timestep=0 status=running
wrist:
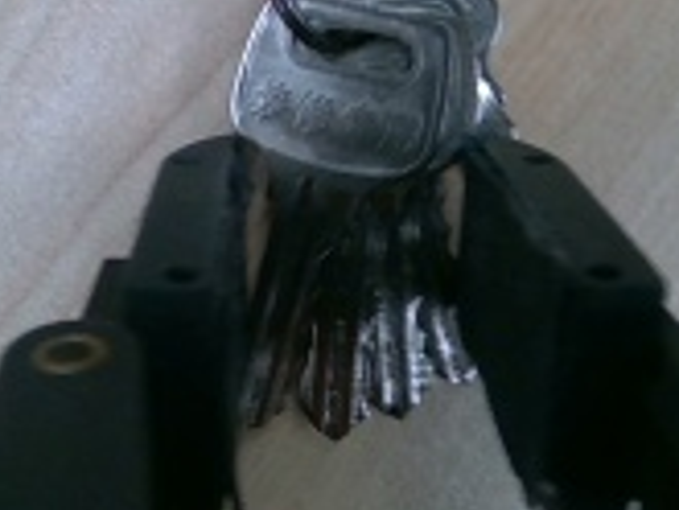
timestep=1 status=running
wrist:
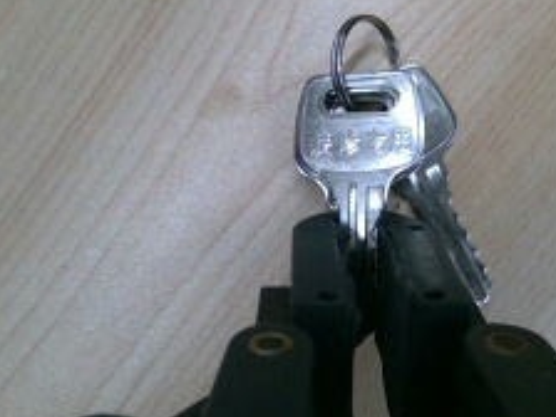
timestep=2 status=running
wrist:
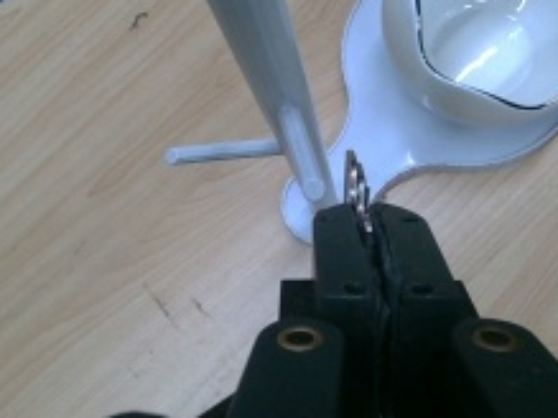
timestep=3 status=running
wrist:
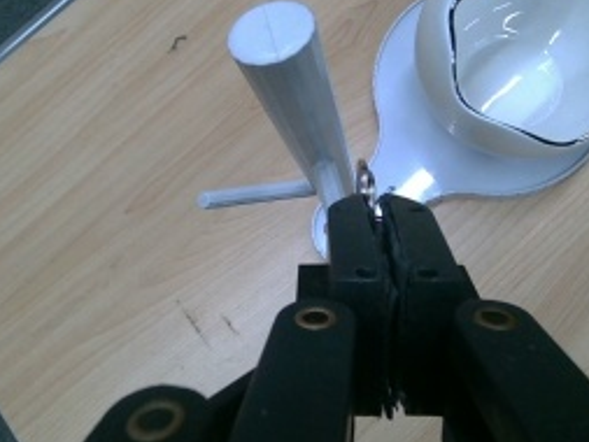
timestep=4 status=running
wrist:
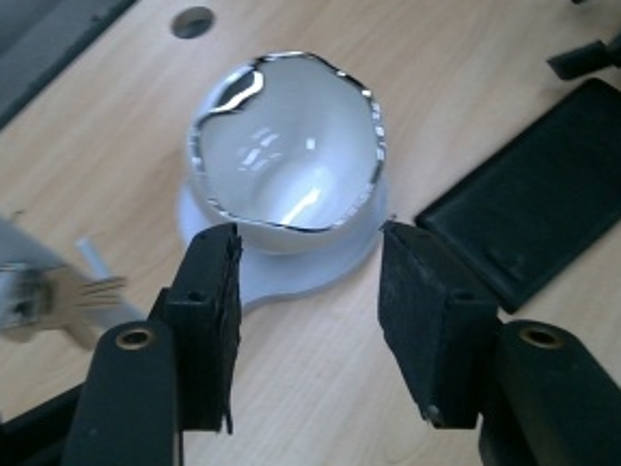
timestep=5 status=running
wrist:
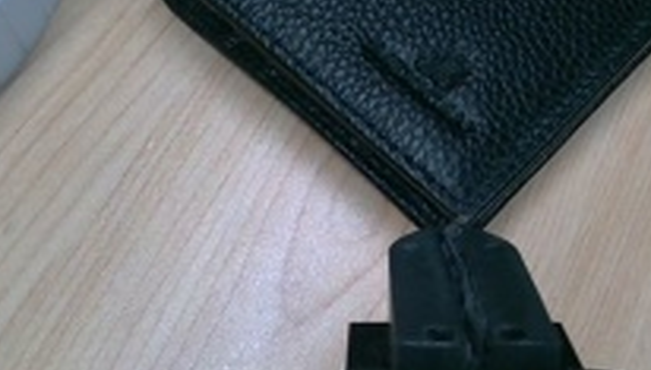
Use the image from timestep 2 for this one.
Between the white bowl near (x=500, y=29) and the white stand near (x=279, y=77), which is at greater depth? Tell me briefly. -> Looks like the white bowl.
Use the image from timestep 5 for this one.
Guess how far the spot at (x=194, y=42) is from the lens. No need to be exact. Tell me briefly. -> Depth: 161 millimeters.
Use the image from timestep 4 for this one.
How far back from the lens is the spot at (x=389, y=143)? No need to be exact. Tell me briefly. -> 402 millimeters from the camera.
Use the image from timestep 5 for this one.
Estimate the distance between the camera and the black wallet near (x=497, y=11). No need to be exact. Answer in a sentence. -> It's 148 millimeters away.
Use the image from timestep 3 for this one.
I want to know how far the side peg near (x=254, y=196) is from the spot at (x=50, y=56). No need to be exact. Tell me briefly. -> Approximately 316 millimeters.
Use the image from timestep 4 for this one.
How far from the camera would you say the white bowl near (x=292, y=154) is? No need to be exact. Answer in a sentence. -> It's 380 millimeters away.
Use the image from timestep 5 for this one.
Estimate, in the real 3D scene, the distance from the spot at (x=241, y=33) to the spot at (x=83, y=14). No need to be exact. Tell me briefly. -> Roughly 44 millimeters.
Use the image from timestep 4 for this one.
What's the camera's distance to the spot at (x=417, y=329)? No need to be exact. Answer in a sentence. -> I'd say 86 millimeters.
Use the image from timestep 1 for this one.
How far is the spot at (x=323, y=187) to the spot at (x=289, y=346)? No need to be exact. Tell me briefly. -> Around 32 millimeters.
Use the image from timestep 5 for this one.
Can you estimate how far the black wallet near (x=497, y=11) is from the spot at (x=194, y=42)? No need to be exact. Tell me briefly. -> Around 68 millimeters.
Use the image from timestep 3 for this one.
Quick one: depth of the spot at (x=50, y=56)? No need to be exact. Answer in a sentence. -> It's 429 millimeters away.
